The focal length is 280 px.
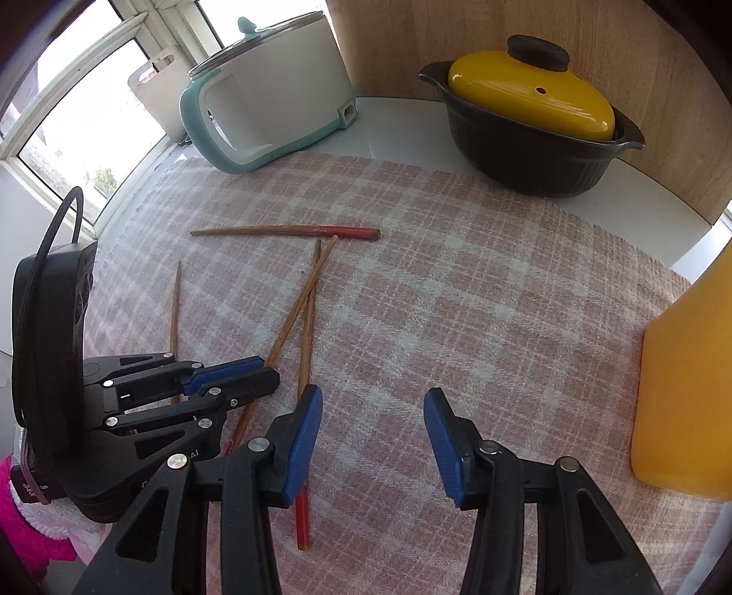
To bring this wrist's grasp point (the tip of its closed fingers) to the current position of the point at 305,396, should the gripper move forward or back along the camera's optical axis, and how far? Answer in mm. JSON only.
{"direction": "back", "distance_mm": 22}

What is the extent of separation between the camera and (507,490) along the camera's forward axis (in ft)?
0.18

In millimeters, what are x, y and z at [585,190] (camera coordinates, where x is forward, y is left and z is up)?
(165, -182, 107)

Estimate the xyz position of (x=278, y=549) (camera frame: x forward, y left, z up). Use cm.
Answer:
(13.5, 6.0, -15.6)

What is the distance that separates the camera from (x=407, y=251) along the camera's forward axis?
19.2 centimetres

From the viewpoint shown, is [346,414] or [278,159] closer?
[346,414]

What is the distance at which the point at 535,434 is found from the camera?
13.2cm

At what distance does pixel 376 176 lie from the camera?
0.23 m

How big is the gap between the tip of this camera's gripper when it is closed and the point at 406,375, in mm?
39

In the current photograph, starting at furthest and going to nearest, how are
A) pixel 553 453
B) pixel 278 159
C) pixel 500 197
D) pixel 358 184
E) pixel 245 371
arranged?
1. pixel 278 159
2. pixel 358 184
3. pixel 500 197
4. pixel 245 371
5. pixel 553 453

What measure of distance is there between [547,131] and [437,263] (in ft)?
0.39

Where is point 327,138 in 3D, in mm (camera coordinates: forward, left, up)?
(273, 46, 205)

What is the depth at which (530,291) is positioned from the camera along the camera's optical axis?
161mm

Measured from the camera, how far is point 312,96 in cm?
21.9

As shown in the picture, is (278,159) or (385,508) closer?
(385,508)

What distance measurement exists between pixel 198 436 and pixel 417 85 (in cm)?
40.2

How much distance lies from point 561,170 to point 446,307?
0.438ft

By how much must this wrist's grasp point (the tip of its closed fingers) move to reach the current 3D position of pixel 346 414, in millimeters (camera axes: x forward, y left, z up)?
(33, 14, -21)

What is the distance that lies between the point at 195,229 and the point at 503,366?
32.5 cm

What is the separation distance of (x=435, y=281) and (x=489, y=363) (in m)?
0.06

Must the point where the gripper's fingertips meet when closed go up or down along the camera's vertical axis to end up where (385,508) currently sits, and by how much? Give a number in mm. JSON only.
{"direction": "down", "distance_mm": 73}

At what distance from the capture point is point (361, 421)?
15.8cm

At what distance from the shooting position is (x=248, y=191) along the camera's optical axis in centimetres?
26.4

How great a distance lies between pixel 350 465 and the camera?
0.492 ft

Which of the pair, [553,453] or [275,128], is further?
[275,128]

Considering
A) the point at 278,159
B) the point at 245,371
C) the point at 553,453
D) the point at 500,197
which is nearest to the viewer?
the point at 553,453

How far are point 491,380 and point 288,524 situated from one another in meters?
0.16
